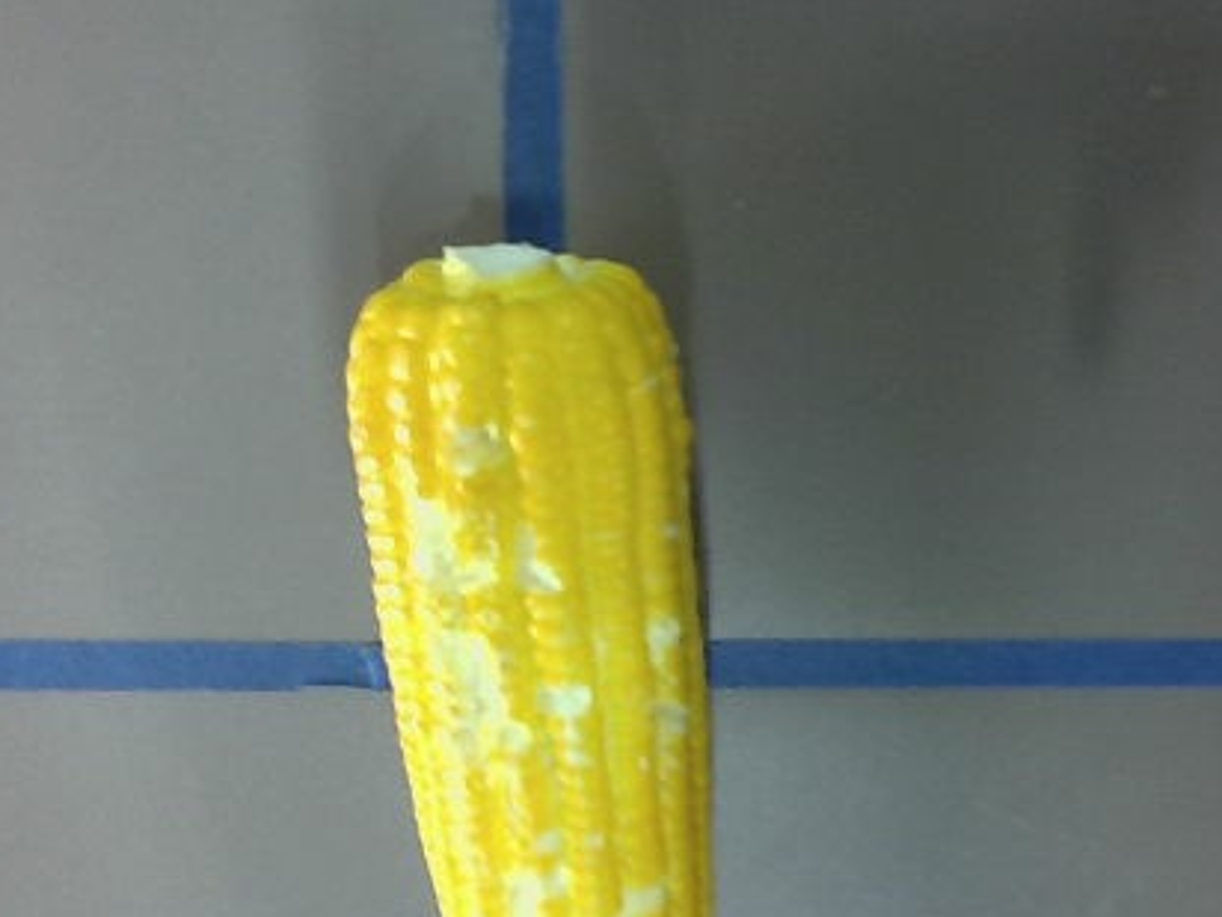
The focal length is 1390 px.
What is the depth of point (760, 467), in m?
0.267
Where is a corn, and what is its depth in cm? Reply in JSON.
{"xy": [541, 746], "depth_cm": 22.3}
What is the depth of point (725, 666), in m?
0.279
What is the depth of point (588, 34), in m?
0.240
